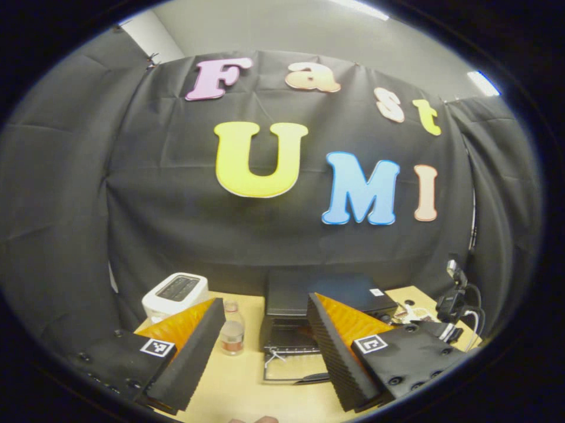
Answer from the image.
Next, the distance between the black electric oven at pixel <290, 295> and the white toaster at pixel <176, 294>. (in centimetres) It's about 30.9 centimetres.
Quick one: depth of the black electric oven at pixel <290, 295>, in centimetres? Roughly 44.0 centimetres from the viewpoint.
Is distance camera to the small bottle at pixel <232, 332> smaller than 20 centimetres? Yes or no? No
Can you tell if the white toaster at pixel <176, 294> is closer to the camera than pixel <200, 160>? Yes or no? Yes
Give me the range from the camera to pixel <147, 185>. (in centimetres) 60.9 centimetres, roughly.
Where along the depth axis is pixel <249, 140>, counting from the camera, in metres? Close to 0.668 metres.
